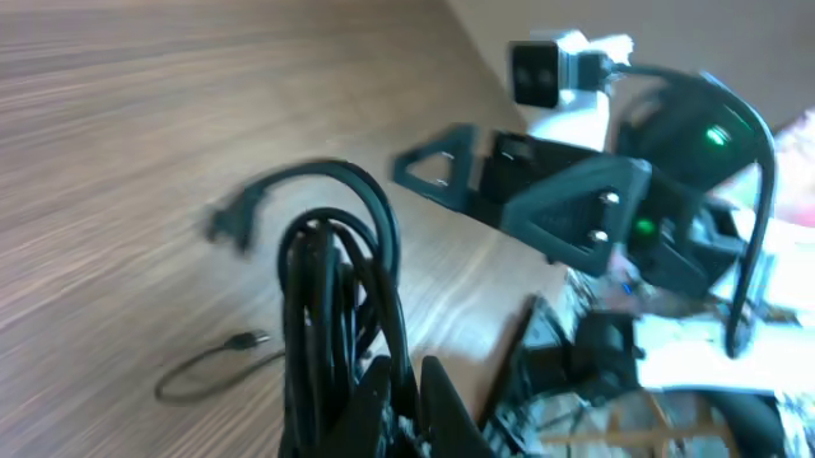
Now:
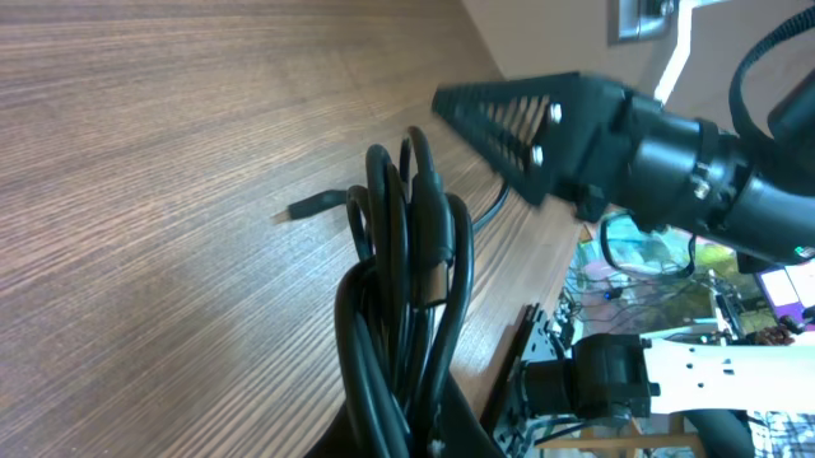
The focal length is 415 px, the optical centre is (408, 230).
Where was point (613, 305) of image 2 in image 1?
[634, 297]
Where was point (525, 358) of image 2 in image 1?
[527, 343]
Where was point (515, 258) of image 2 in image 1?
[514, 251]
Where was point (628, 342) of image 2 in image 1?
[621, 320]
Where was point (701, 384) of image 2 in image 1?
[686, 355]
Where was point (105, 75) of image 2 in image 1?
[125, 108]
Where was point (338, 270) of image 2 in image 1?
hidden
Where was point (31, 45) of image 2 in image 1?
[64, 88]
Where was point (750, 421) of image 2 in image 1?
[779, 405]
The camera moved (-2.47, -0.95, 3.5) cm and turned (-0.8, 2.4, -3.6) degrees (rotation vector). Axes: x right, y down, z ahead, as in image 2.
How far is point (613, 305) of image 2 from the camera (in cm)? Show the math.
Same point in image 1: (634, 297)
Lens distortion: small
Without the rotation = (634, 297) rotated by (0.8, -2.4, 3.6) degrees = (607, 303)
Disparity in x = 607 - 613 = -6 px, too small to triangulate
Depth by eye ≈ 259.5 cm
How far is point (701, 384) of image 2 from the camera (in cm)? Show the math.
Same point in image 1: (686, 355)
Lens distortion: small
Without the rotation = (686, 355) rotated by (0.8, -2.4, 3.6) degrees = (653, 362)
Disparity in x = 653 - 701 = -48 px
Pixels from centre = 653 - 408 = 245 px
Depth = (focal length × move right - pixels from centre × move ahead) / disparity = (415 × (-2.47) - 245 × 3.5) / (-48) = (-1025.05 - 857.5) / (-48) = -1882.55 / (-48) = 39.2 cm
